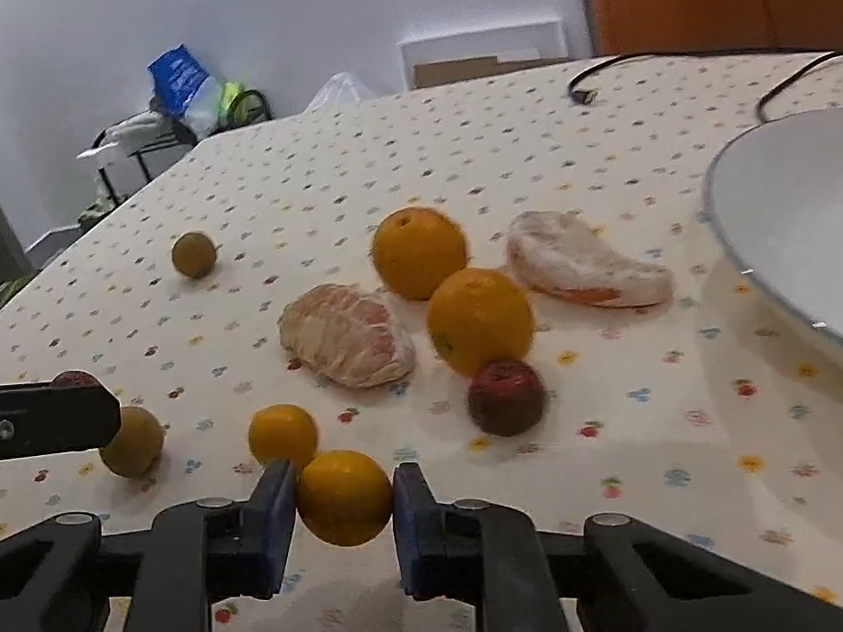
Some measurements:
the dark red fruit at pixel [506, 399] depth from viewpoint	7.7 inches
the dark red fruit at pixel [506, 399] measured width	1.0 inches
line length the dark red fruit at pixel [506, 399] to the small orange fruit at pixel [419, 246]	3.6 inches
